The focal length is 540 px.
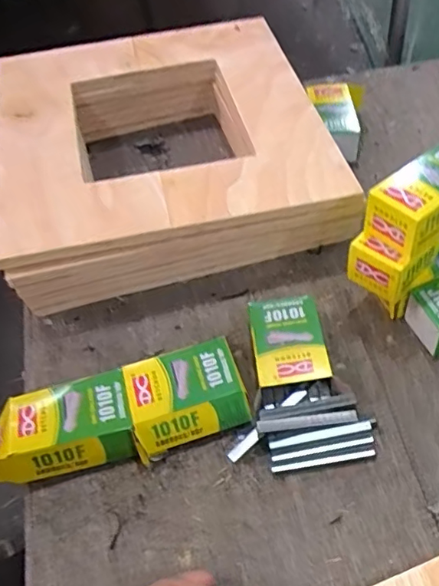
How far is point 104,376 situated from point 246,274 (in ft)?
0.69

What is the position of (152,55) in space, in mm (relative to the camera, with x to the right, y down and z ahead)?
(-88, -334, 838)

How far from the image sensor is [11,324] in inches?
54.98

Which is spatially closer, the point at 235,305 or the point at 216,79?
the point at 235,305

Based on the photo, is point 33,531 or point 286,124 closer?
point 33,531

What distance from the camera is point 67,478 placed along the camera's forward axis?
1.747 feet

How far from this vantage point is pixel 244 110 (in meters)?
0.76

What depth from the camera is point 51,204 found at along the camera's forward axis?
65.6cm

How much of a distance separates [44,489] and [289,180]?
420 mm

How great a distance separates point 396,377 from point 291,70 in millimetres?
496

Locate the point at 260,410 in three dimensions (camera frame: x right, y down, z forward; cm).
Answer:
(4.2, 11.7, 52.5)

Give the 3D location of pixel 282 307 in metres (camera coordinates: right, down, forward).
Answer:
(0.071, 0.017, 0.594)

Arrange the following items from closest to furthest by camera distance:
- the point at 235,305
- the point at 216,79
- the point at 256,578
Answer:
the point at 256,578
the point at 235,305
the point at 216,79

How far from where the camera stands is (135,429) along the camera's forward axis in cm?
52.6

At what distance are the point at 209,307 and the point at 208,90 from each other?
1.252 ft

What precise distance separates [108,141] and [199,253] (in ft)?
1.14

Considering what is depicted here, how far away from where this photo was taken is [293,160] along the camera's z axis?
0.67 m

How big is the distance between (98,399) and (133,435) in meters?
0.06

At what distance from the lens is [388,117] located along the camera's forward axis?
0.86 m

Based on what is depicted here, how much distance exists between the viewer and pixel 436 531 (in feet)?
1.45

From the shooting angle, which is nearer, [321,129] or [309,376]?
[309,376]

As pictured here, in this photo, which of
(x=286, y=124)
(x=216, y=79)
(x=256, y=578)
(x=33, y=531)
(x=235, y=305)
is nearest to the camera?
(x=256, y=578)

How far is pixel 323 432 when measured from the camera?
0.51 meters
